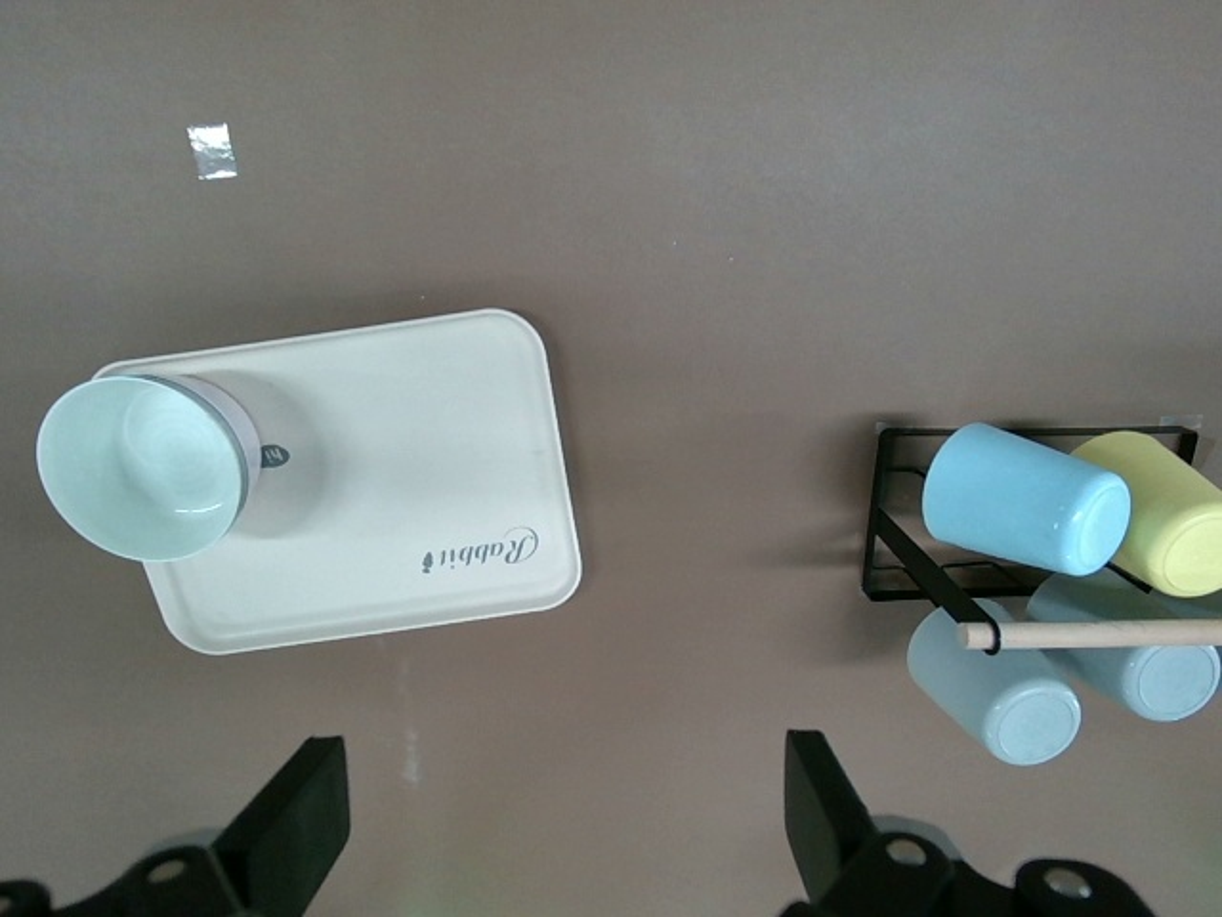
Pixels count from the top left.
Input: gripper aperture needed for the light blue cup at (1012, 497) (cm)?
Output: ~6.5 cm.
